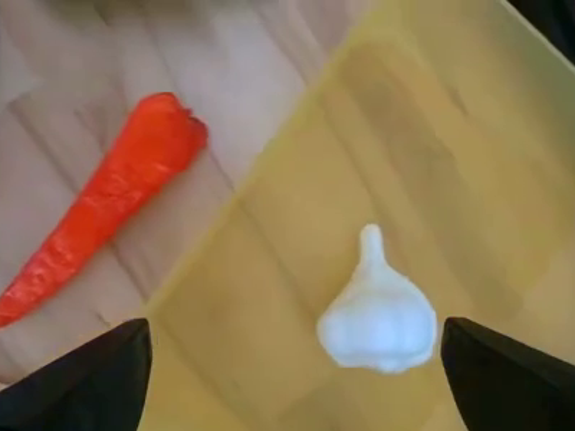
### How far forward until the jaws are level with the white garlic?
3.7 inches

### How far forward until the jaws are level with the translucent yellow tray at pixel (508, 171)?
6.5 inches

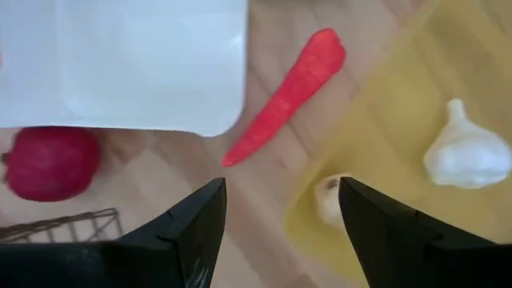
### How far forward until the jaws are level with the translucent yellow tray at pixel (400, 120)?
5.4 inches

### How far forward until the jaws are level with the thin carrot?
4.7 inches

